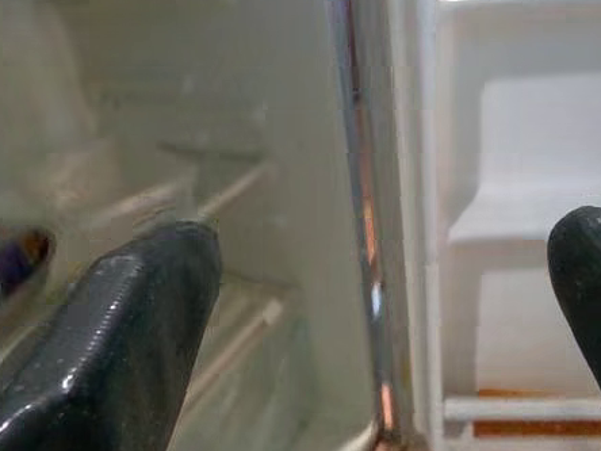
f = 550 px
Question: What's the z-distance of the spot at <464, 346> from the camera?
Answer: 64.0 centimetres

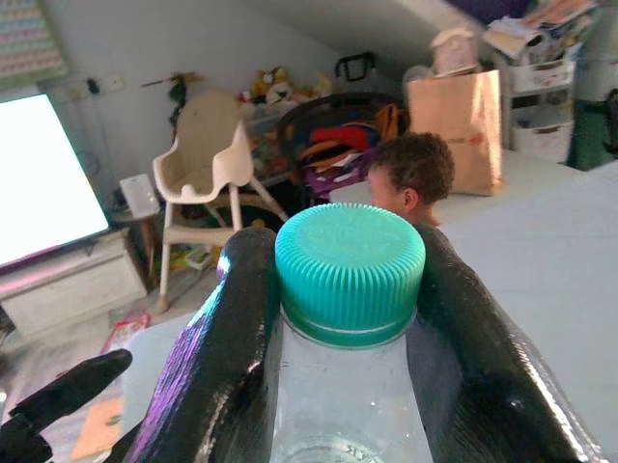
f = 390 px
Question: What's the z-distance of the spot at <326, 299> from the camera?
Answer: 7.2 centimetres

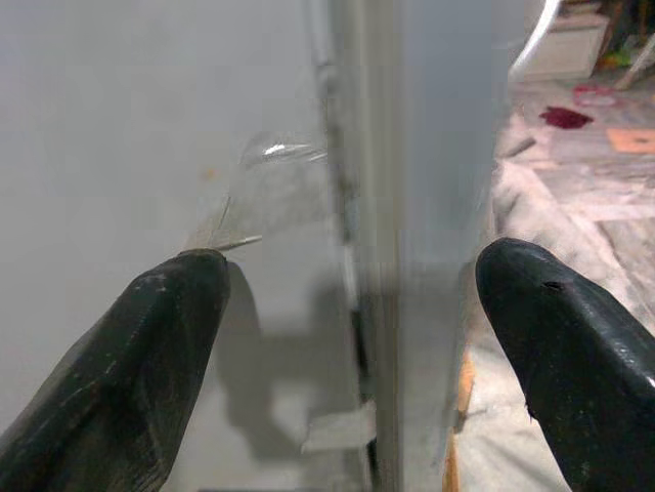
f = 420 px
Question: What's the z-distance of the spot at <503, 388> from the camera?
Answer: 90.4 centimetres

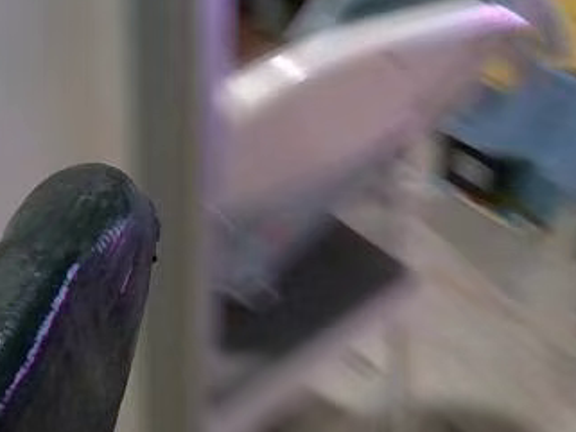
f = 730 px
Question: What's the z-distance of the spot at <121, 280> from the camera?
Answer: 8.8 centimetres

